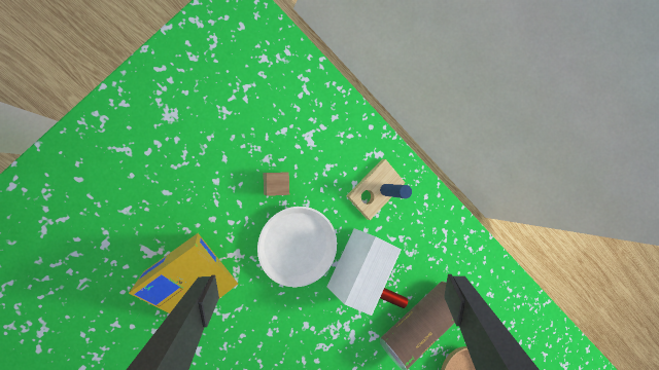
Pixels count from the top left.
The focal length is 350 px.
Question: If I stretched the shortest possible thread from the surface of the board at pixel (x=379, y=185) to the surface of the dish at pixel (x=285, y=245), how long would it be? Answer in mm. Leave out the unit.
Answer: 44

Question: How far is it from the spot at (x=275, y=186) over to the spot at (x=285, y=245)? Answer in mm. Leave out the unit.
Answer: 85

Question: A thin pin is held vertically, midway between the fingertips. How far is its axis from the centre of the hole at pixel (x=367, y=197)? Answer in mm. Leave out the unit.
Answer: 162

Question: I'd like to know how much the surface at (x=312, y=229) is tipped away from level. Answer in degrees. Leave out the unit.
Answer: 0

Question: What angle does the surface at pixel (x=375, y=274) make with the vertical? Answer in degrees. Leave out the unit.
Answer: 90

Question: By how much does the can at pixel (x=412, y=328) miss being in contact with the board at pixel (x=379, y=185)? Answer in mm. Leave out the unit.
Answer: 146

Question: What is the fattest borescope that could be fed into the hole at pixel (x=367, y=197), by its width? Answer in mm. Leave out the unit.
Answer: 20

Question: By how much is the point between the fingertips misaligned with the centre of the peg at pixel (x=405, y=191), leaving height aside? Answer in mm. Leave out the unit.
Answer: 190

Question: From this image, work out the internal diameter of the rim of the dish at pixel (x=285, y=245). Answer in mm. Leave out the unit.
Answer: 101

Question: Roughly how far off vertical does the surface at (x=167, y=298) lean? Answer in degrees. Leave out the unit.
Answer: 46

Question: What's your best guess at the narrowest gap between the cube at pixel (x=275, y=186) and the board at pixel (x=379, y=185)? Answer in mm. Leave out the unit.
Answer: 87

